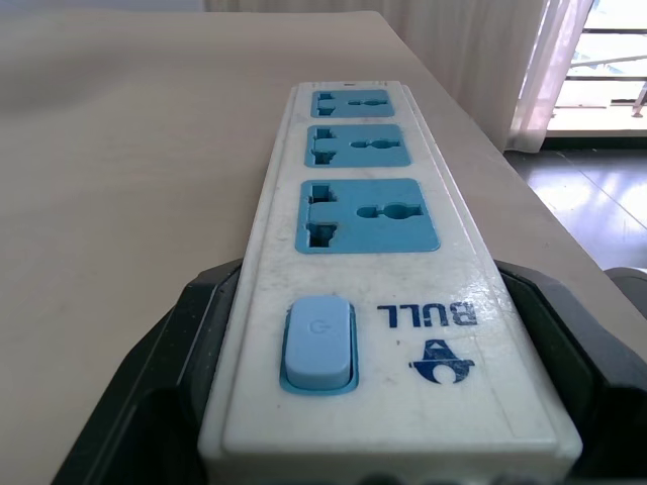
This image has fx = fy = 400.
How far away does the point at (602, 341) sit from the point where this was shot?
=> It's about 2.5 in away.
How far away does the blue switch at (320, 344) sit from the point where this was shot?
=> It's about 2.6 in away.
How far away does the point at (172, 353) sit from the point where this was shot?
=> It's about 2.4 in away.
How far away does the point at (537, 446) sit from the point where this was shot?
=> It's about 2.2 in away.
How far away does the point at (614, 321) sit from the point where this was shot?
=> It's about 4.7 in away.
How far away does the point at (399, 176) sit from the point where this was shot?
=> It's about 4.6 in away.
